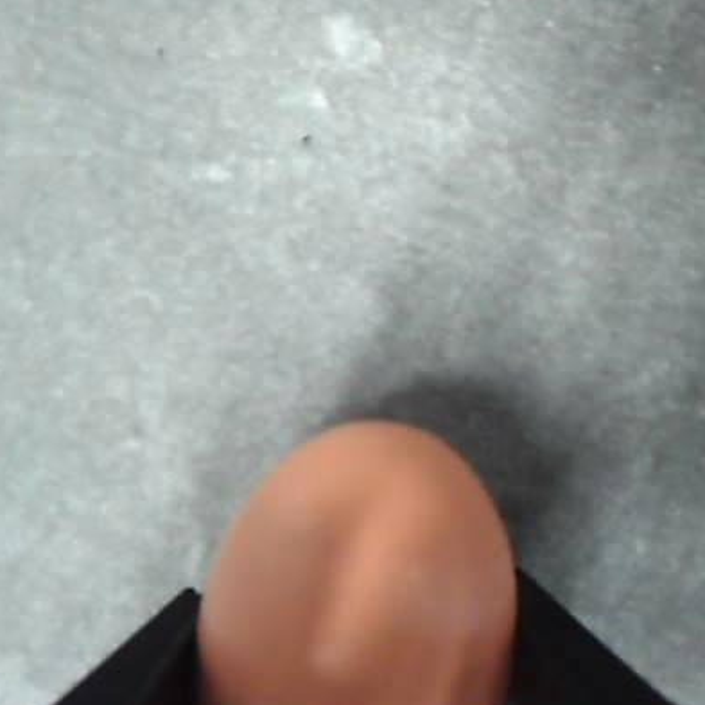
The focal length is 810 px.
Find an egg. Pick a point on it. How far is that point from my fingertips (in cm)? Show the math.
Where the fingertips would meet: pixel (356, 606), depth ≈ 12.3 cm
Egg: pixel (357, 625), depth ≈ 8.9 cm
Ahead = object depth − fingertip depth = 8.9 − 12.3 = -3.4 cm
Right of the fingertips ≈ 0.0 cm
Down from the fingertips ≈ -0.6 cm
Distance = √(ahead² + right² + down²) = √((-3.4)² + 0.0² + (-0.6)²) = 3.5 cm
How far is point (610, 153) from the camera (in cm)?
12.5
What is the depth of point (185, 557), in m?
0.137
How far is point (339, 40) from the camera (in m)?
0.132
